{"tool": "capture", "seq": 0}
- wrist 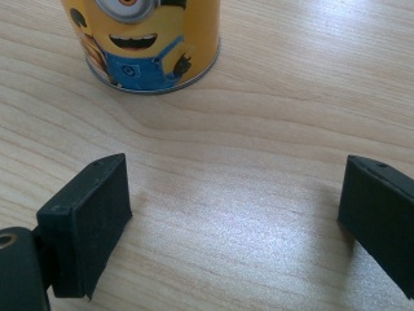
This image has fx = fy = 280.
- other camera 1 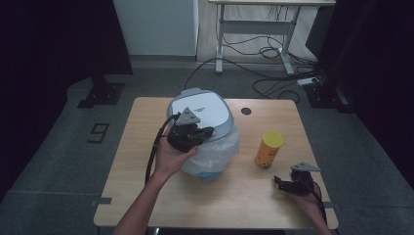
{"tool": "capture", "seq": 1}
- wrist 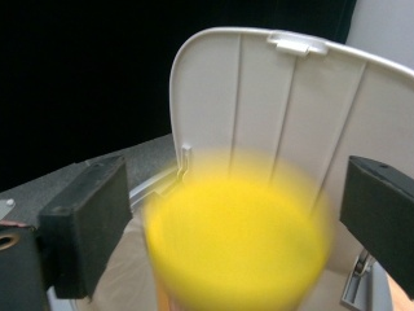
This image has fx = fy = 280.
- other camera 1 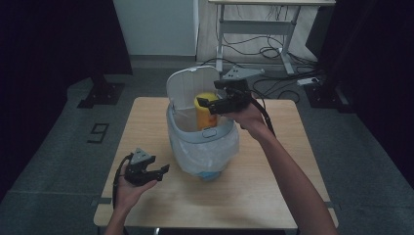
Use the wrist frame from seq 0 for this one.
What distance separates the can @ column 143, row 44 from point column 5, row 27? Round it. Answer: About 10 centimetres, straight-line.
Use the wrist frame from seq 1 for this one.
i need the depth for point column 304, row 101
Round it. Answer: Maybe 15 centimetres.
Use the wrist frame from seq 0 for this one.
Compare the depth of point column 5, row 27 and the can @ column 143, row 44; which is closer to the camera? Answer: Should be the can @ column 143, row 44.
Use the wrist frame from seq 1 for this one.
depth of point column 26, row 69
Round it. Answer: The depth is 73 centimetres.
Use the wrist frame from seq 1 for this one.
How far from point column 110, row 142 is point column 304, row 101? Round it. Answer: My estimate is 92 centimetres.
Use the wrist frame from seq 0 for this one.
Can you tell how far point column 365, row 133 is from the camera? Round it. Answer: Somewhere near 12 centimetres.
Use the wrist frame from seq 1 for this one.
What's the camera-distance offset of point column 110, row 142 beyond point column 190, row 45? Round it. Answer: Around 81 centimetres deeper.
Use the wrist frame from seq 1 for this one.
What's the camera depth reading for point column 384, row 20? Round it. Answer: 136 centimetres from the camera.
